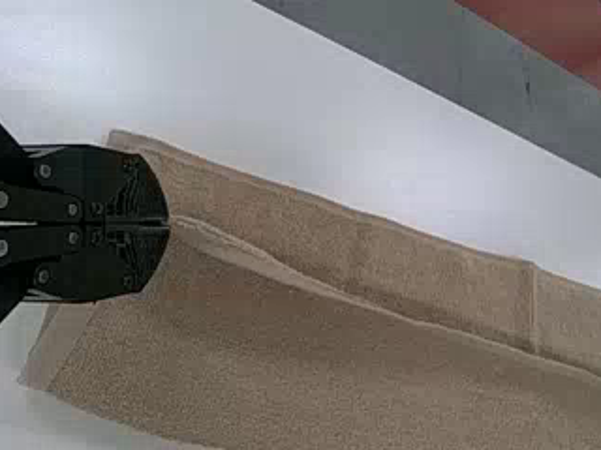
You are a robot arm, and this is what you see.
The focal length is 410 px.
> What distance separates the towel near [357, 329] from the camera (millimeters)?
284 mm
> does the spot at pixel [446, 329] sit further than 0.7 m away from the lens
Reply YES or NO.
NO
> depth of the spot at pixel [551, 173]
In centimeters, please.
46.7 cm
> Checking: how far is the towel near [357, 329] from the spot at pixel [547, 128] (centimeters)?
201.6 cm
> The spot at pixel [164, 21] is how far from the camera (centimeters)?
32.5 cm
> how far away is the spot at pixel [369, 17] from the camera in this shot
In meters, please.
1.619 m
